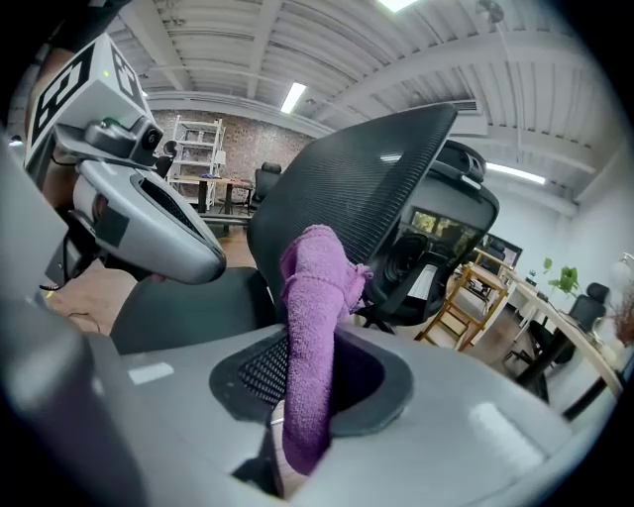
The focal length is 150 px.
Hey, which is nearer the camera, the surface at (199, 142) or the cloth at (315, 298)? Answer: cloth at (315, 298)
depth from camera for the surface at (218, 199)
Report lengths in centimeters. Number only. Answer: 305.1
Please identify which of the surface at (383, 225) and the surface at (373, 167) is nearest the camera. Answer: surface at (383, 225)
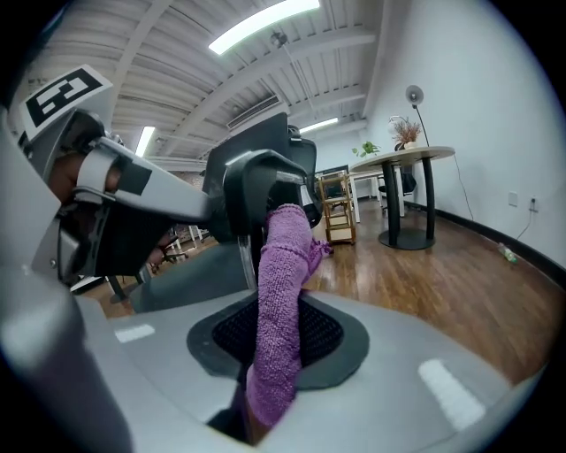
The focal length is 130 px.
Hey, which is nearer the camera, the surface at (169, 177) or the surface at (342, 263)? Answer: surface at (169, 177)
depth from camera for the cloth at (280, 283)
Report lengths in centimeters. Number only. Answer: 7.8
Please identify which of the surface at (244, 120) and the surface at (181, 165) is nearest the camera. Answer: surface at (244, 120)
